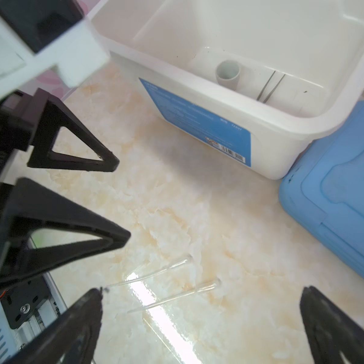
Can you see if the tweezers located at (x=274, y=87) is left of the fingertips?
No
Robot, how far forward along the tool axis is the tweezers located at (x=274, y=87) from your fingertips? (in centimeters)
Approx. 34.1 cm
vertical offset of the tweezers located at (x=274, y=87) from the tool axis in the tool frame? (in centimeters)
6.6 cm up
